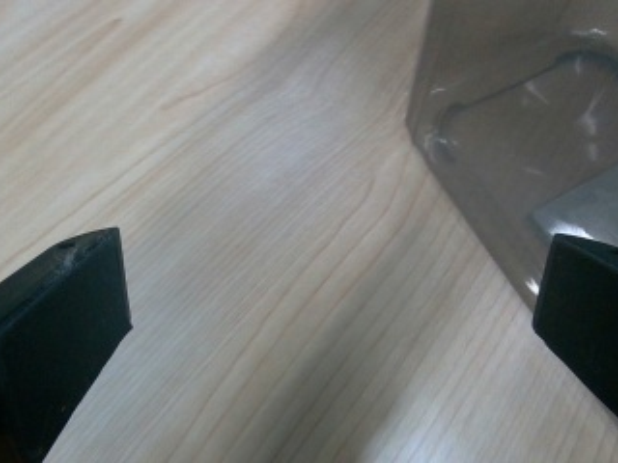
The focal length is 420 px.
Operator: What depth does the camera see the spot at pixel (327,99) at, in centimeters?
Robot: 20 cm
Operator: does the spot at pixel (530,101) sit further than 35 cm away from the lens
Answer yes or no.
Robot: no
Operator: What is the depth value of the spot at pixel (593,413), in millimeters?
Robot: 152 mm
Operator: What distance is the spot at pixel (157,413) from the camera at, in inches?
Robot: 6 in
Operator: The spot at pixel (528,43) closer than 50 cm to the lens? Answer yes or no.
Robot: yes
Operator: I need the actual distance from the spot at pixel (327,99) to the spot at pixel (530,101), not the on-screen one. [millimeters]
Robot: 95 mm
